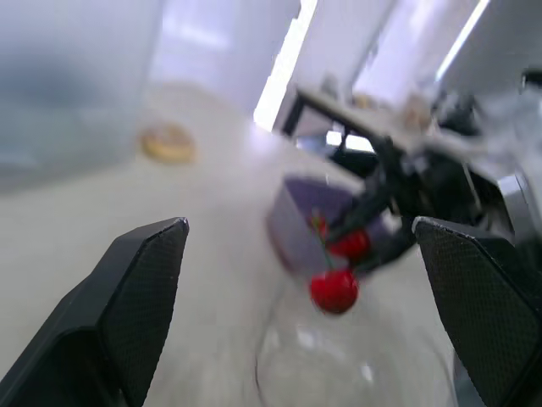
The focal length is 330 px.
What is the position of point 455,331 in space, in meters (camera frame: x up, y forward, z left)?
(-0.031, 0.080, -0.044)

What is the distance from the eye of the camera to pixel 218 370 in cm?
26.6

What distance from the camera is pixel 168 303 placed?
82 millimetres

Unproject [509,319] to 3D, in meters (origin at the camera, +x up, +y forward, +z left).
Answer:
(-0.022, 0.062, -0.045)

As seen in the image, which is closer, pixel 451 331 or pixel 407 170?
pixel 451 331

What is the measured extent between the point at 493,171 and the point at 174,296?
19.4cm

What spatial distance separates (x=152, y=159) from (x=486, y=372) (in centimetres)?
49.9

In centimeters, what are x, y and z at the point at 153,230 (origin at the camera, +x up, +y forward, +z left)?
(-0.7, 8.2, 2.9)

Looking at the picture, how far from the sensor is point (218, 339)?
28.9 centimetres

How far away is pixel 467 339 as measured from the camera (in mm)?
74

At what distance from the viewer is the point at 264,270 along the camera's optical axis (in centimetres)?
39.2

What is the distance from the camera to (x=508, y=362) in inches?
2.45

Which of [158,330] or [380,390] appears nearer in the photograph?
[158,330]

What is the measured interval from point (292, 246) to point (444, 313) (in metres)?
0.312

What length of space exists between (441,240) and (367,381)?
28.9 centimetres

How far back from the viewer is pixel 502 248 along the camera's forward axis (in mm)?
71

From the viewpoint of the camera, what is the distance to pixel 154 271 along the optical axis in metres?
0.074

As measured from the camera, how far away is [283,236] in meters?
0.414

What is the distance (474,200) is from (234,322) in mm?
224

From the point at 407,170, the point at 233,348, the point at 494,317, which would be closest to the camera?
the point at 494,317

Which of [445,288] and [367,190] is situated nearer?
[445,288]

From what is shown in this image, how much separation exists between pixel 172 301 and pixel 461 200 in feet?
0.635

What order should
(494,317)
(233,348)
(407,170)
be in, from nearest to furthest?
(494,317), (407,170), (233,348)
